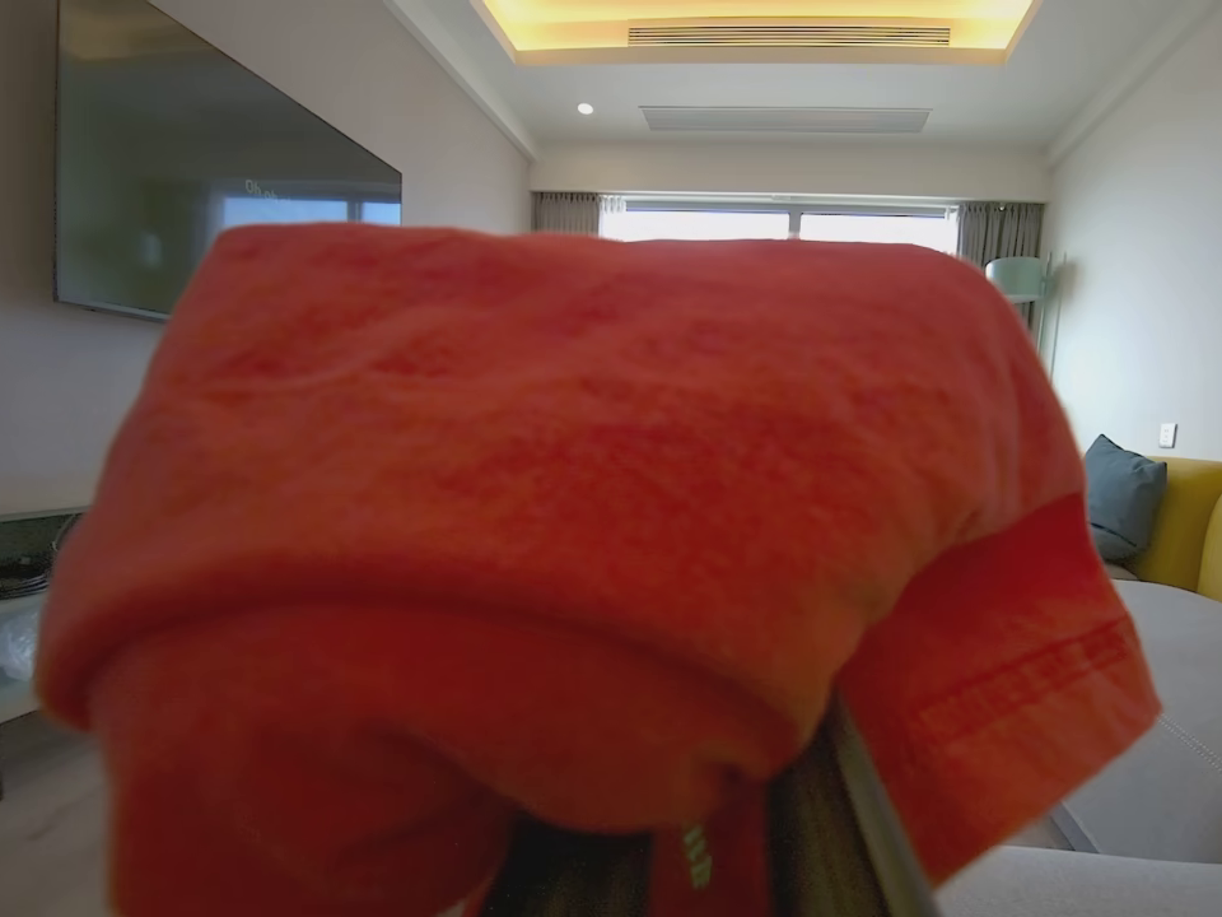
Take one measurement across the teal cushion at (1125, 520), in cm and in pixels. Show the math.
True size ≈ 29.0 cm
Endpoints: (1125, 451), (1125, 561)
Size in pixels = 561 − 451 = 110 px
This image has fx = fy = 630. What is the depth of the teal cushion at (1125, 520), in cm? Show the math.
Depth = focal length × true size / size in pixels = 630 × 29.0 / 110 = 166.1 cm
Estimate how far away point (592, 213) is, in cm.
337.6
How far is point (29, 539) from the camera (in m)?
1.109
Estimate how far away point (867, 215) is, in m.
3.402
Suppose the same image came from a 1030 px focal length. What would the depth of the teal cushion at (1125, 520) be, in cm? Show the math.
Depth = focal length × true size / size in pixels = 1030 × 29.0 / 110 = 271.5 cm
